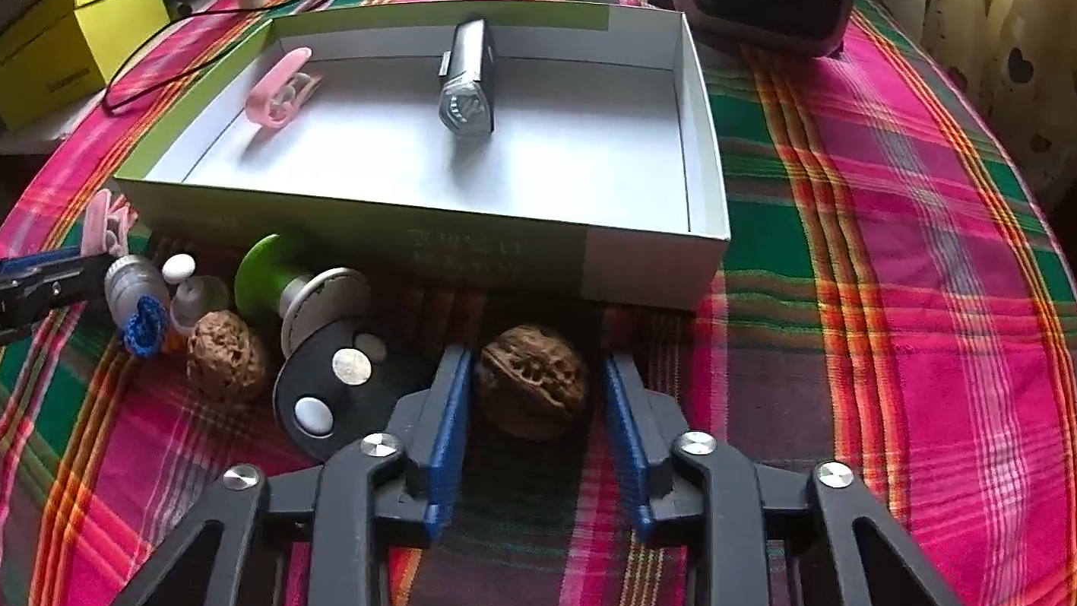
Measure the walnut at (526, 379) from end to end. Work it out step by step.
Real size ≈ 2.9 cm
Edges: (488, 345), (573, 421)
Size in pixels = √((573 − 488)² + (421 − 345)²) = 114 px
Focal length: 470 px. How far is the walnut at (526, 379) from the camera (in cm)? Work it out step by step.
Distance from the camera = focal length × real size ÷ size in pixels = 470 × 2.9 ÷ 114 = 12.0 cm
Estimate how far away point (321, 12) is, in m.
0.230
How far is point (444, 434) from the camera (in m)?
0.082
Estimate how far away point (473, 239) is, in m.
0.129
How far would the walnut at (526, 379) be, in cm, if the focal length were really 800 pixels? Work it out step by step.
Distance from the camera = focal length × real size ÷ size in pixels = 800 × 2.9 ÷ 114 = 20.4 cm
